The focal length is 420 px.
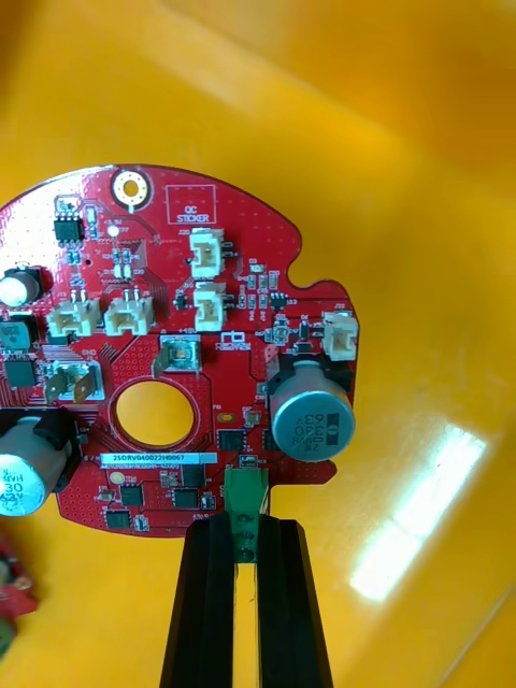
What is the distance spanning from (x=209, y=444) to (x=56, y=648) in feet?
0.468

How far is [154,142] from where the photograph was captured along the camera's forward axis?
5.50 inches

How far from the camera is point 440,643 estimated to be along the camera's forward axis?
0.569 feet

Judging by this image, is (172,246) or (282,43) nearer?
(172,246)

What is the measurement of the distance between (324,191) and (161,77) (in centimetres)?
6.5

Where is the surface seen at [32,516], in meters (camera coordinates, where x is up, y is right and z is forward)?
(-0.072, -0.085, 0.165)

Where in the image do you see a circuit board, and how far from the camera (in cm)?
(231, 311), 9.9 cm

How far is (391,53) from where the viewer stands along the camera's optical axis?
105 mm

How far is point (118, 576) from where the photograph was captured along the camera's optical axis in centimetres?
17.0

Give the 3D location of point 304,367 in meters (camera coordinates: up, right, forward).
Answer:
(-0.008, 0.013, 0.098)

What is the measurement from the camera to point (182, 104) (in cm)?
13.8

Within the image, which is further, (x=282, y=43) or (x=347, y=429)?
(x=282, y=43)

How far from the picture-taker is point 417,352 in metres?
0.153

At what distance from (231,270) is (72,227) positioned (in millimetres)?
36

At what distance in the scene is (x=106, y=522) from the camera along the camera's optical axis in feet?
0.385

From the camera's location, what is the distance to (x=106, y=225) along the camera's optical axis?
0.302ft

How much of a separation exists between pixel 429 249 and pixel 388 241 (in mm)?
15

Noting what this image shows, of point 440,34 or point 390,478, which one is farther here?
point 390,478
